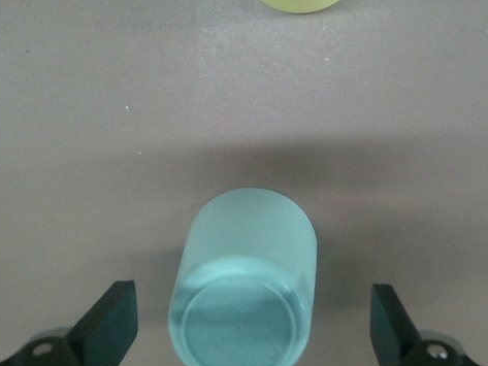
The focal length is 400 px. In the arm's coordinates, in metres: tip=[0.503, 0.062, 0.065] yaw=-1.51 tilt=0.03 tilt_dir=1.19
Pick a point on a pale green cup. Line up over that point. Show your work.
Pale green cup: pixel (246, 296)
Spot straight below the gripper: (257, 294)
Error right in the picture ≈ -0.004 m
Error up in the picture ≈ 0.006 m
Picture right, in the arm's axes = (cos(yaw), sin(yaw)) = (cos(-1.51), sin(-1.51)) = (0.061, -0.998)
Picture up, in the arm's axes = (-sin(yaw), cos(yaw)) = (0.998, 0.061)
Move = error right × picture right + error up × picture up = -0.004 × (0.061, -0.998) + 0.006 × (0.998, 0.061) = (0.006, 0.004) m
New position = tip + move = (0.503, 0.062) + (0.006, 0.004) = (0.509, 0.066) m
Length of the move = √(0.006² + 0.004²) = 0.007 m
Lined up before the move (within 0.02 m)? 0.007 < 0.02, so yes
